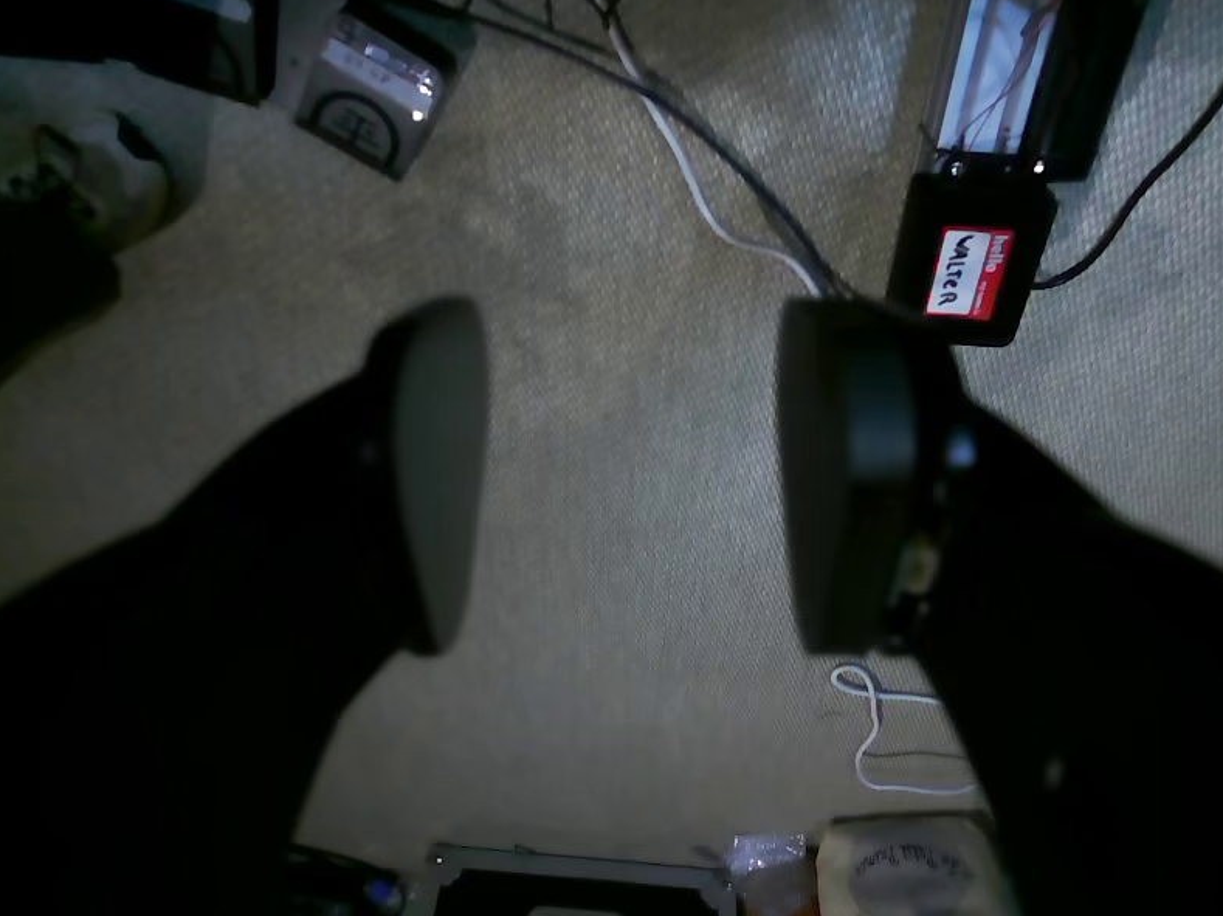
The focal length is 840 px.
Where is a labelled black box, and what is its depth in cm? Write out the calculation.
Pixel: (975, 267)
Endpoints: (898, 236), (1035, 269)
Span in pixels = √((1035 − 898)² + (269 − 236)²) = 141 px
Real span ≈ 9.8 cm
Distance from the camera = focal length × real span / span in pixels = 840 × 9.8 / 141 = 58.4 cm
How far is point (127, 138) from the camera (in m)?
0.70
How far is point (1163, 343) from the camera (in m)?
0.74
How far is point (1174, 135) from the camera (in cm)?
64.5
